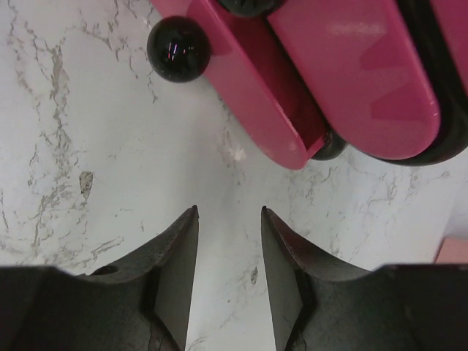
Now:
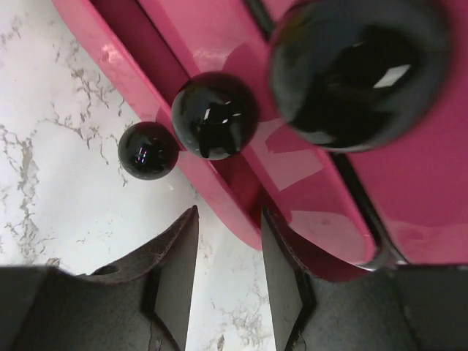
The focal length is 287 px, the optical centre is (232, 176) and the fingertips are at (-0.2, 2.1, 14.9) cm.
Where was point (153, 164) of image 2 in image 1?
[184, 62]
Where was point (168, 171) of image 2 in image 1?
[199, 74]
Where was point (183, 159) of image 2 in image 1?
[216, 68]
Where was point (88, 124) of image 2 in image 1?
[117, 34]
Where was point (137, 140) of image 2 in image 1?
[165, 36]
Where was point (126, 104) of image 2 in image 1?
[154, 13]
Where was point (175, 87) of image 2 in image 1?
out of view
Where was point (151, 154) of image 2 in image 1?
[181, 51]
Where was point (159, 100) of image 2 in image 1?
out of view
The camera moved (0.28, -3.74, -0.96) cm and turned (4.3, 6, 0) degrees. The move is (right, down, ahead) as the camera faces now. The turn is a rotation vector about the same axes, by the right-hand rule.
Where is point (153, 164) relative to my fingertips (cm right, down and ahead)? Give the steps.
In image 1: (184, 62)
Lens distortion: small
With the camera's turn undone = (184, 62) rotated by (-4.3, -6, 0) degrees = (154, 84)
Shift in y = 84 - 164 = -80 px
Pixels from centre = 84 - 176 = -92 px
Depth = (focal length * move down - pixels from centre * move ahead) / shift = (287 * (-3.74) - (-92) * (-0.96)) / (-80) = (-1073.38 - 88.32) / (-80) = -1161.7 / (-80) = 14.5 cm
Right of the camera = (x - centre x) * depth / focal length = (153 - 232) * 14.5 / 287 = -4.0 cm
Down from the camera = (y - centre y) * depth / focal length = (164 - 176) * 14.5 / 287 = -0.6 cm
Offset = (right, down, depth) - fingertips = (-4.0, -0.6, 14.5) - (-0.2, 2.1, 14.9) = (-3.8, -2.7, -0.4) cm
Would closing now pinch that exact spot? no
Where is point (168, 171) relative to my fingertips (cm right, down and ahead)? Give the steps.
In image 1: (199, 74)
Lens distortion: small
With the camera's turn undone = (199, 74) rotated by (-4.3, -6, 0) degrees = (169, 96)
Shift in y = 96 - 171 = -75 px
Pixels from centre = 96 - 176 = -80 px
Depth = (focal length * move down - pixels from centre * move ahead) / shift = (287 * (-3.74) - (-80) * (-0.96)) / (-75) = (-1073.38 - 76.8) / (-75) = -1150.18 / (-75) = 15.3 cm
Right of the camera = (x - centre x) * depth / focal length = (168 - 232) * 15.3 / 287 = -3.4 cm
Down from the camera = (y - centre y) * depth / focal length = (171 - 176) * 15.3 / 287 = -0.3 cm
Offset = (right, down, depth) - fingertips = (-3.4, -0.3, 15.3) - (-0.2, 2.1, 14.9) = (-3.2, -2.4, 0.4) cm
Would closing now pinch that exact spot? no
